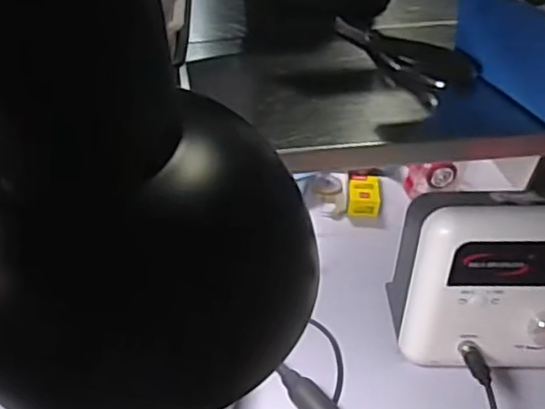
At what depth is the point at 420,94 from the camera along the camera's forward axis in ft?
1.632

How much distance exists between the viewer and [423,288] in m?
0.524

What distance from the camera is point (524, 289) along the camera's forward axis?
52.0 centimetres

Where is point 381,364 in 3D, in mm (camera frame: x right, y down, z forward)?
(105, 165, 581)

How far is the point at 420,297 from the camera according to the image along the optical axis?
0.527 meters

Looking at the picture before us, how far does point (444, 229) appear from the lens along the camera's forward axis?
50.4 centimetres

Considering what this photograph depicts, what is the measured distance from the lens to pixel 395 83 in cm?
51.4

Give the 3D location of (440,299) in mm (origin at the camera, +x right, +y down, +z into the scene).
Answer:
(138, 87, 519)

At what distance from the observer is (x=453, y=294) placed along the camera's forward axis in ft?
1.701

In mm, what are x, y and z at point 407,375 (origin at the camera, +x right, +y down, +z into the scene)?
(125, 169, 559)

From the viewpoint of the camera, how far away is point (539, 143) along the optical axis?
1.433ft

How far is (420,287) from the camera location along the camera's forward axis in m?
0.526
